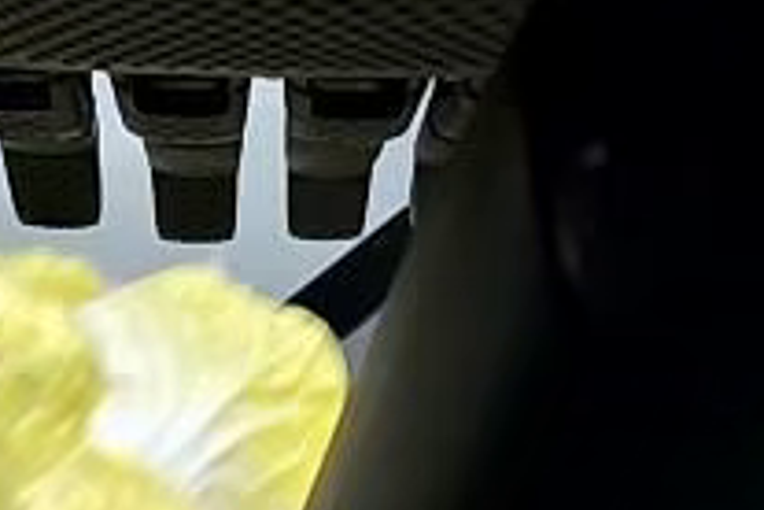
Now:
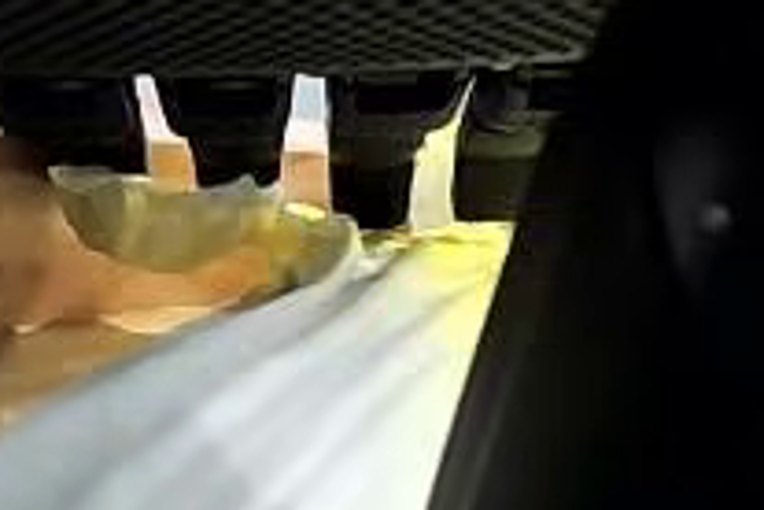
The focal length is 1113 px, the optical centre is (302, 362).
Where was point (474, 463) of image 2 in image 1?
on the gripper
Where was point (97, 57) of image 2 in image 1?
on the gripper
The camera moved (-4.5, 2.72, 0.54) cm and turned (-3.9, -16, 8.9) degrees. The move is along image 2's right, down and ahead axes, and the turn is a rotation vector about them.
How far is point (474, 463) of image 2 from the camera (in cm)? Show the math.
In image 1: it moves with the camera, so can't triangulate
Depth by eye ≈ 5.7 cm
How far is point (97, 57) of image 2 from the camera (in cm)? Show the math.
In image 1: it moves with the camera, so can't triangulate
Depth by eye ≈ 8.9 cm
